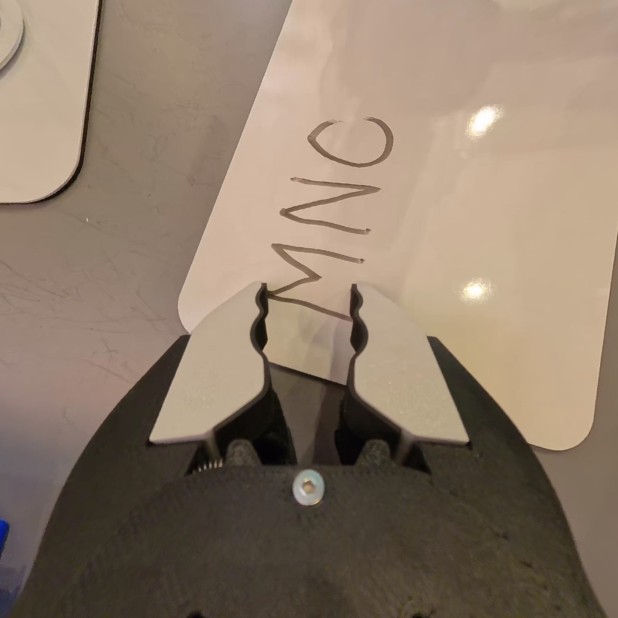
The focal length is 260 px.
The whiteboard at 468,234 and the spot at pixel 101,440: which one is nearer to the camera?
spot at pixel 101,440
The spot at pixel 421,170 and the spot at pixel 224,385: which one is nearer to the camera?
spot at pixel 224,385
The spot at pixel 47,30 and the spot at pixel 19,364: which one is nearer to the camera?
spot at pixel 19,364
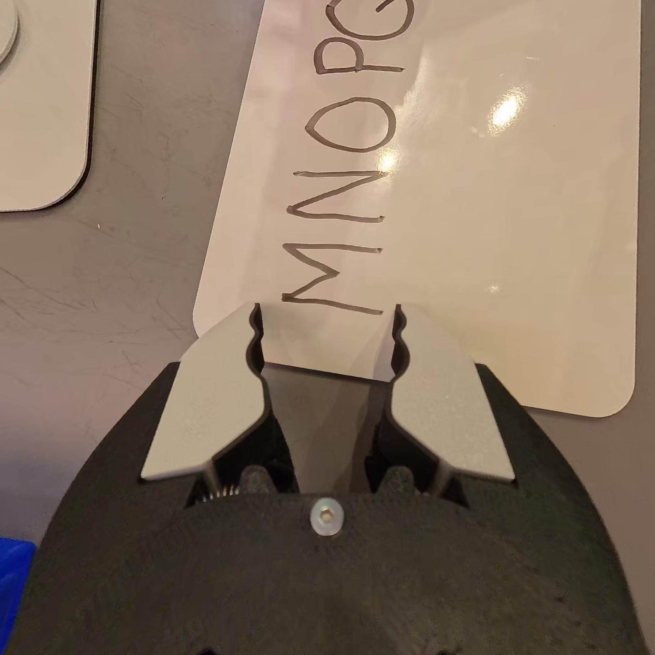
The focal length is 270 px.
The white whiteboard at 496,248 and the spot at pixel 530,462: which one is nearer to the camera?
spot at pixel 530,462
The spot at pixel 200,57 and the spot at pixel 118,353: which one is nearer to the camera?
spot at pixel 118,353
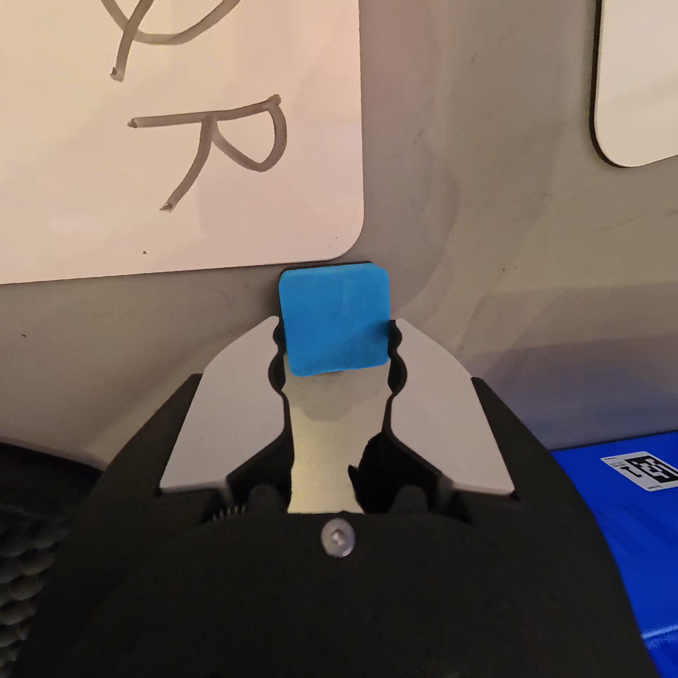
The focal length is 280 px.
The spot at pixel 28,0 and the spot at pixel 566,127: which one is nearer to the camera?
spot at pixel 28,0
